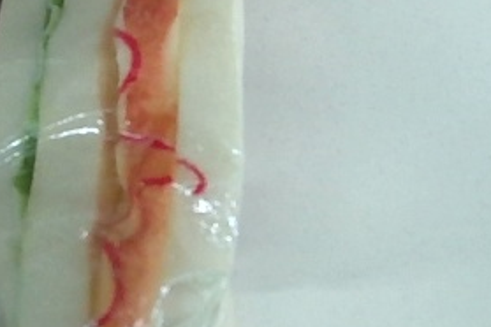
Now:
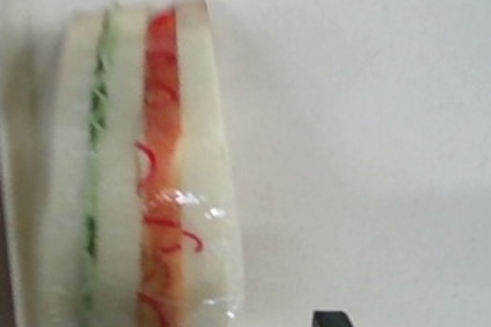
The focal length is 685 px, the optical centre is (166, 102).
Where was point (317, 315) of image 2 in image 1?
on the gripper
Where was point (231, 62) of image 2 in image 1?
out of view
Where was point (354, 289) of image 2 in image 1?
[393, 144]
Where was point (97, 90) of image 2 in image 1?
moved
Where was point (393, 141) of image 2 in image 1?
out of view
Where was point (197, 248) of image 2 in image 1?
moved
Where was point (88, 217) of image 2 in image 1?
moved
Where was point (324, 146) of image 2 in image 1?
out of view
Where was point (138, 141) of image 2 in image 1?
moved
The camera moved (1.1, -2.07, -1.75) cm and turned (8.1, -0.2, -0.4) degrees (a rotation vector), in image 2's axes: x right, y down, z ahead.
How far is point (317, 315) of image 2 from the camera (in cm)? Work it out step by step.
Match in image 1: it moves with the camera, so can't triangulate
Estimated depth: about 14.4 cm
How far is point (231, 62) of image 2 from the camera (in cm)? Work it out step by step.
Match in image 1: out of view, so can't triangulate
Estimated depth: about 24.1 cm
